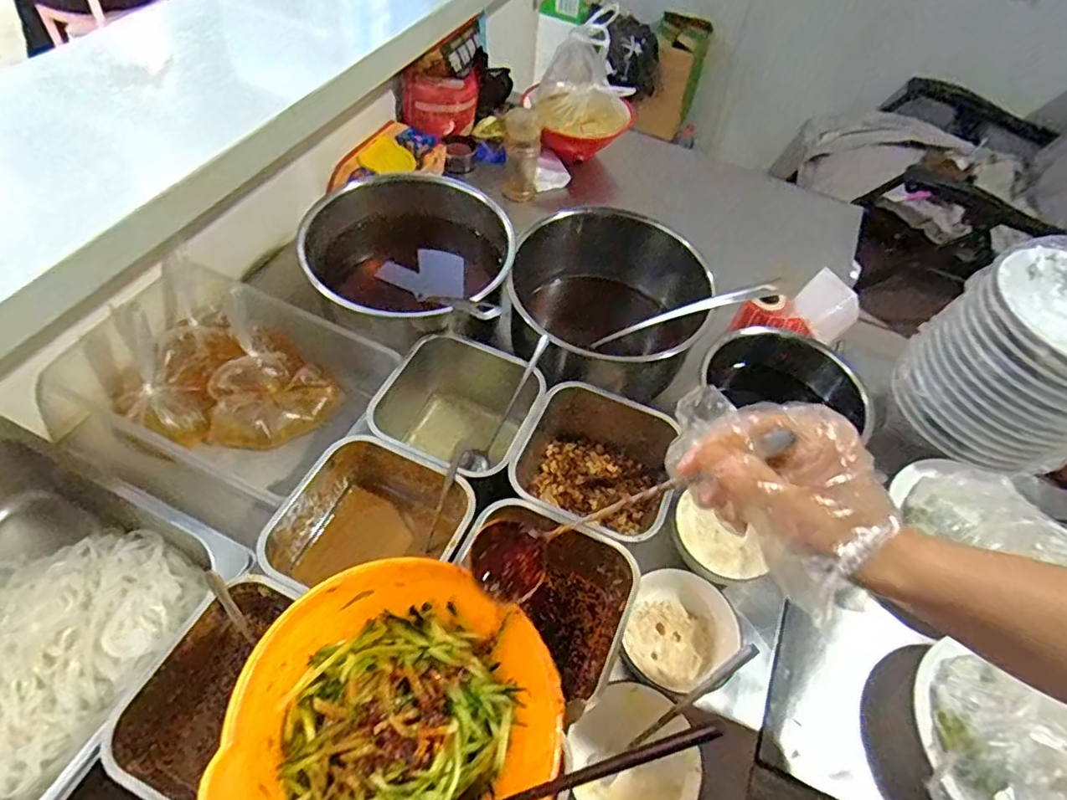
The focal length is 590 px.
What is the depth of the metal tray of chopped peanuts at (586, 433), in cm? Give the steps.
Opposite edges: (519, 453), (665, 514)
Physical size ≈ 17.3 cm
Size in the image = √((665 − 519)² + (514 − 453)²) = 158 px
Depth = focal length × physical size / size in the image = 590 × 17.3 / 158 = 64.6 cm
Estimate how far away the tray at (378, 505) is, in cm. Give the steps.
Opposite edges: (255, 544), (474, 491)
Physical size ≈ 21.8 cm
Size in the image = √((474 − 255)² + (544 − 491)²) = 225 px
Depth = focal length × physical size / size in the image = 590 × 21.8 / 225 = 57.2 cm
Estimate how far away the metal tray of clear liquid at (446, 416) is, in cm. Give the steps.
Opposite edges: (390, 375), (518, 433)
Physical size ≈ 16.2 cm
Size in the image = √((518 − 390)² + (433 − 375)²) = 141 px
Depth = focal length × physical size / size in the image = 590 × 16.2 / 141 = 67.8 cm
